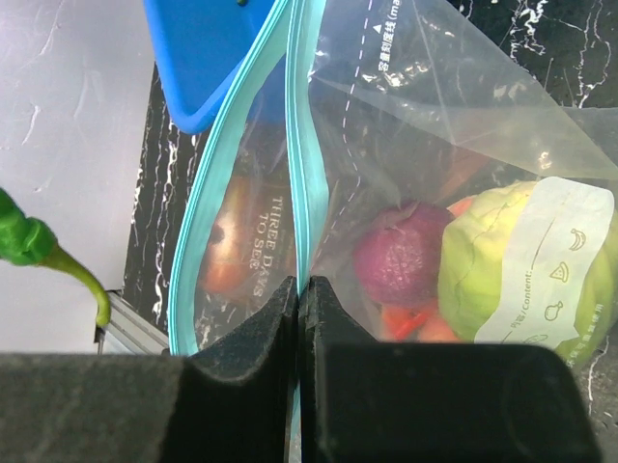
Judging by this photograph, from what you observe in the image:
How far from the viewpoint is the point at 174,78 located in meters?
0.398

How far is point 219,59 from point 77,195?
375 millimetres

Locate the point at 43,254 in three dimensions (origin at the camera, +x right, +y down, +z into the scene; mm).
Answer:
(-121, 10, 194)

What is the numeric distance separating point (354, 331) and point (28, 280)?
724 millimetres

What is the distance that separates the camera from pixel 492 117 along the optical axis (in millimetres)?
281

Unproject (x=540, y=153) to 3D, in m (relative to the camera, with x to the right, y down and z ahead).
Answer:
(0.153, -0.051, 0.270)

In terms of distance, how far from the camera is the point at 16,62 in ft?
1.921

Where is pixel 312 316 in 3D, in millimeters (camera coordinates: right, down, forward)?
(1, 22, 106)

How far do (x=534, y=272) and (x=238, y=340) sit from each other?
0.163 m

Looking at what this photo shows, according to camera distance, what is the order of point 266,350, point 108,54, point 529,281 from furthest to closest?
point 108,54 > point 529,281 > point 266,350

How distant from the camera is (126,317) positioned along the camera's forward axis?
70.3 cm

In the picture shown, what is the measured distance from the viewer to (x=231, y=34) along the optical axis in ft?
1.603

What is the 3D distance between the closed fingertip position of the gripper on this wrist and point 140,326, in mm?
600

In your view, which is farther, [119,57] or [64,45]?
[119,57]

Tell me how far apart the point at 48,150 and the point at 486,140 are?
24.54 inches

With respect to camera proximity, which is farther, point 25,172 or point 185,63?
point 25,172

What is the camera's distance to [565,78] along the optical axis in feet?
0.935

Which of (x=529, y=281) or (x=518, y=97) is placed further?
(x=518, y=97)

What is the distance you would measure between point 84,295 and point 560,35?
0.763 metres

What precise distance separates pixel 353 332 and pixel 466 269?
13.3 cm

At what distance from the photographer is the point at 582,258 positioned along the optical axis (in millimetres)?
195

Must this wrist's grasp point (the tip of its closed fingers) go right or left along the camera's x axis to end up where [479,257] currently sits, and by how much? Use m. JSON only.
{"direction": "right", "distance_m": 0.087}

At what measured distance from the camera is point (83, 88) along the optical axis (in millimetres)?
647

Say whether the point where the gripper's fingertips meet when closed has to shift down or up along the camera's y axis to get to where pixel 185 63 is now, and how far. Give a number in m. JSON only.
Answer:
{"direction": "up", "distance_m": 0.184}

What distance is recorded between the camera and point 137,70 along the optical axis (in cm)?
69.2

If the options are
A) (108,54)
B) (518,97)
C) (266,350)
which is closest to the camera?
(266,350)

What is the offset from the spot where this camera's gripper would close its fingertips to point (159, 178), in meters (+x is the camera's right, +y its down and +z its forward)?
(-0.225, -0.099, 0.500)
